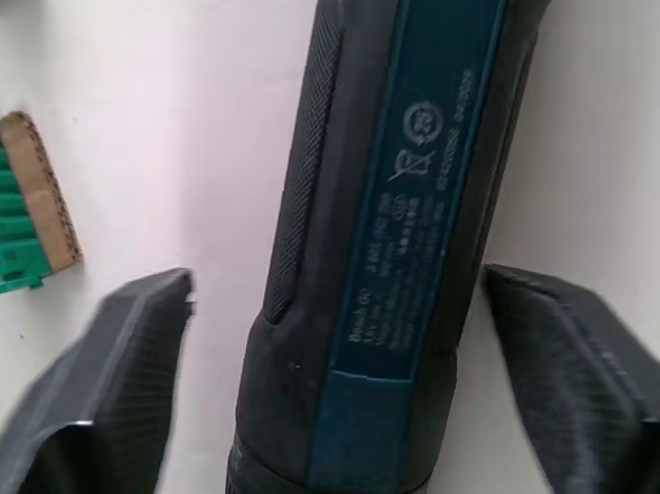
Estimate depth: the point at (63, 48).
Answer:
Roughly 4.9 inches from the viewpoint.
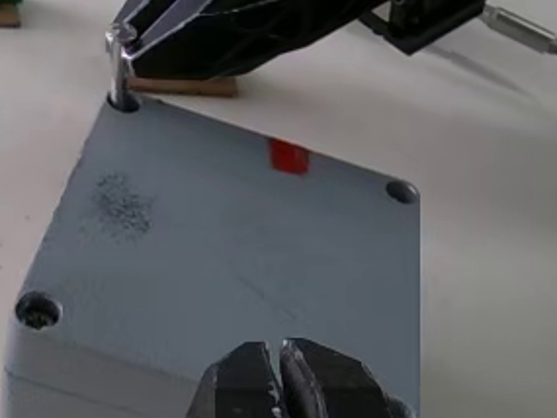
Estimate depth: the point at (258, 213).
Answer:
Roughly 6.5 inches from the viewpoint.
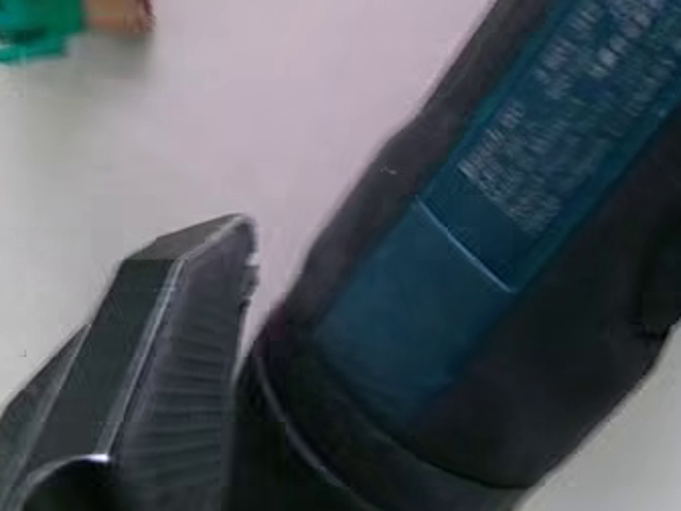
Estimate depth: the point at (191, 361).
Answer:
Roughly 3.2 inches from the viewpoint.
